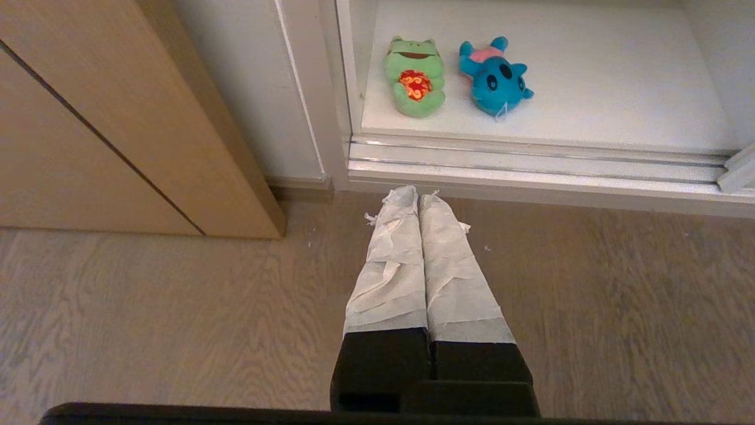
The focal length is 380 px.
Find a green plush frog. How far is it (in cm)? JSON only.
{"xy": [413, 59], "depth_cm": 77.0}
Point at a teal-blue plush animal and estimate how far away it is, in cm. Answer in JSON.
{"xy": [499, 87], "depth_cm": 73.1}
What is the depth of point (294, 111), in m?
0.583
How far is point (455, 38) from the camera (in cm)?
90.0
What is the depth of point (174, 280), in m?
0.735
